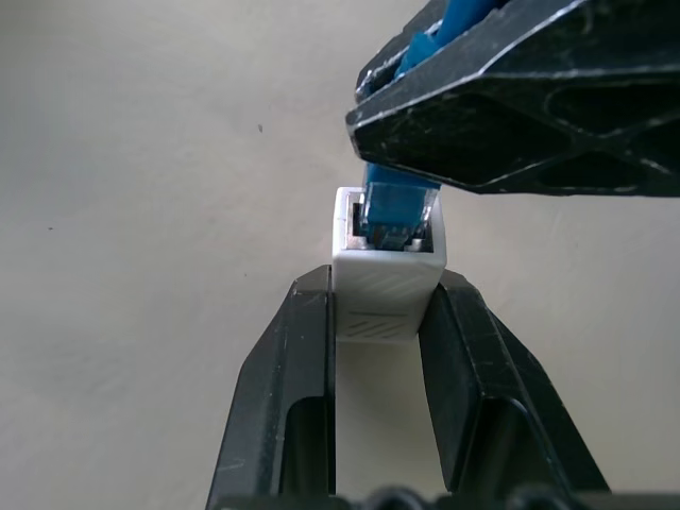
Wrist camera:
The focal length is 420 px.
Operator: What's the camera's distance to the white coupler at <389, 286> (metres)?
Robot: 0.083m
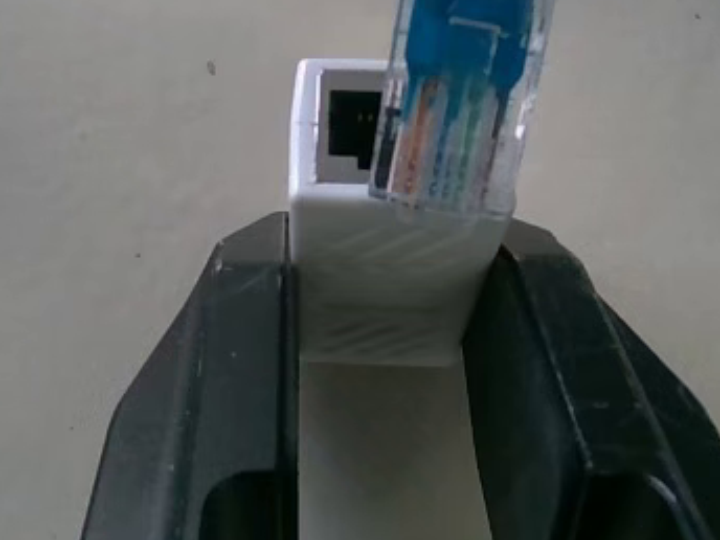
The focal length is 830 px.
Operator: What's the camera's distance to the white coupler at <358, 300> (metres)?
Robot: 0.088m
